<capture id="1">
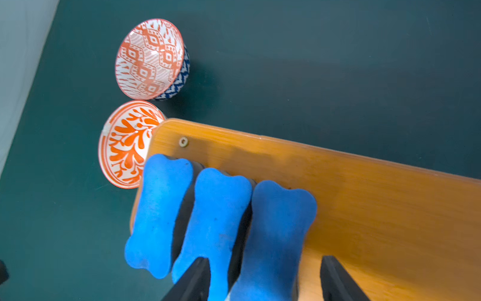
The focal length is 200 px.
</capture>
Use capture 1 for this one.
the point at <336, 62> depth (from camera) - 28.2 centimetres
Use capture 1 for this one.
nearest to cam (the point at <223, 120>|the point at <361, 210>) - The point at <361, 210>
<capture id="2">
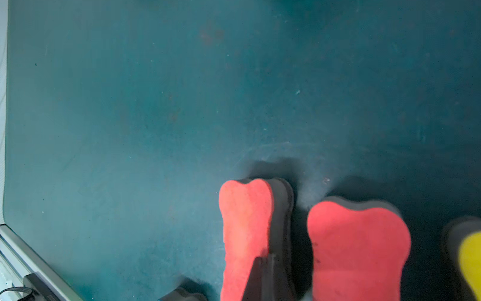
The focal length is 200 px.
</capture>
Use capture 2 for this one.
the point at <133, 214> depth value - 19.2 centimetres
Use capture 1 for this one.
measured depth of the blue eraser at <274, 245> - 10.0 centimetres
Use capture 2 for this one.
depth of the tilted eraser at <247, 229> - 9.7 centimetres
